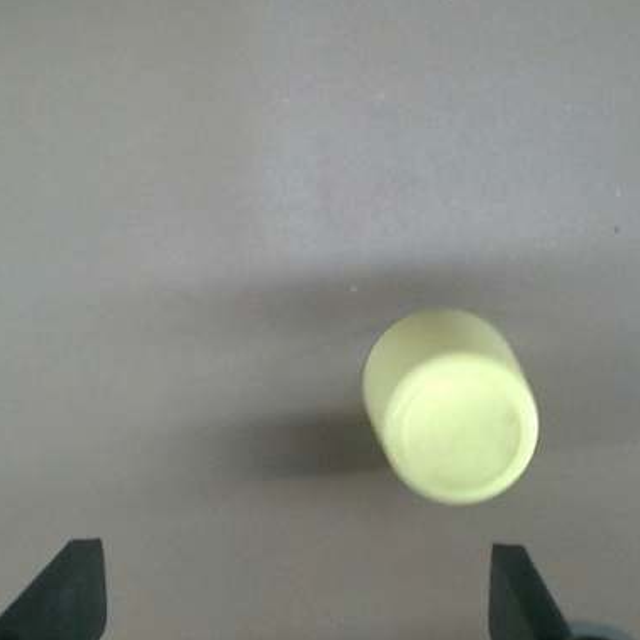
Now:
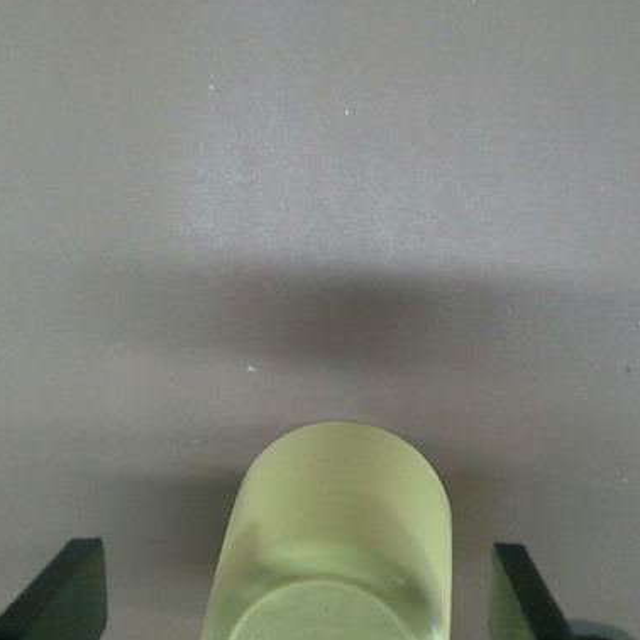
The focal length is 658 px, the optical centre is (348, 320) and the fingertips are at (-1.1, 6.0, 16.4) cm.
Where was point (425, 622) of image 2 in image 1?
[519, 385]
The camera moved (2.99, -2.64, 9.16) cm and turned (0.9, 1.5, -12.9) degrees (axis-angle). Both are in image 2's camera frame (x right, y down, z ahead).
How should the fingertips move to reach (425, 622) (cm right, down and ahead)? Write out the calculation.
Same point in image 1: (519, 385)
Lens distortion: small
Without the rotation = (519, 385) rotated by (-0.9, -1.5, 12.9) degrees = (481, 429)
Parallax in y = 429 − 622 = -193 px
Pixels from centre = 429 − 320 = 109 px
Depth = (focal length × move down − pixels from centre × move ahead) ÷ parallax = (658 × (-2.64) − 109 × 9.16) ÷ (-193) = (-1737.12 − 998.44) ÷ (-193) = -2735.56 ÷ (-193) = 14.2 cm
Right of the camera = (x − centre x) × depth ÷ focal length = (425 − 348) × 14.2 ÷ 658 = 1.7 cm
Down from the camera = (y − centre y) × depth ÷ focal length = (622 − 320) × 14.2 ÷ 658 = 6.5 cm
From the fingertips = (right, down, depth) − fingertips = (1.7, 6.5, 14.2) − (-1.1, 6.0, 16.4) = (2.8, 0.5, -2.2) cm
Between the fingers? maybe
